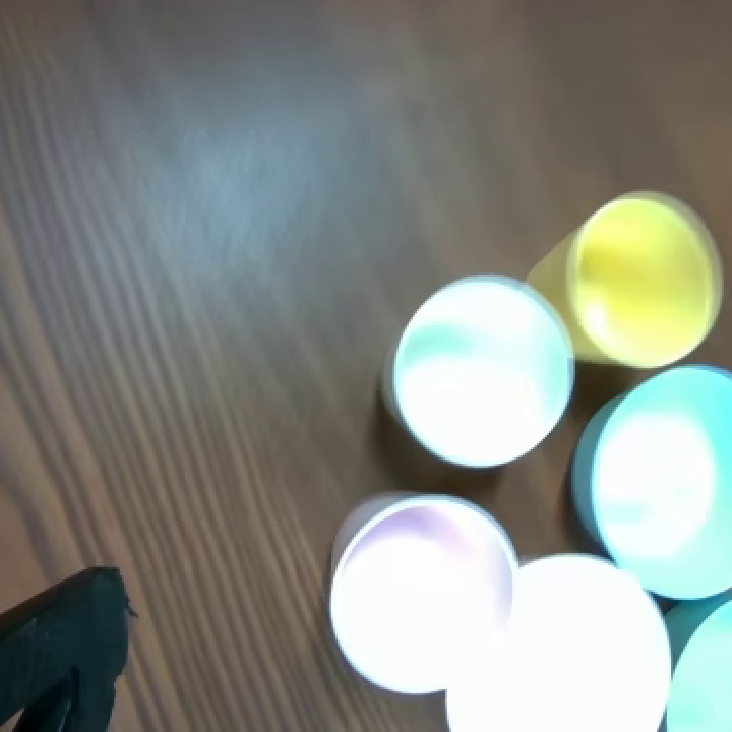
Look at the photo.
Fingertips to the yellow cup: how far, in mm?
279 millimetres.

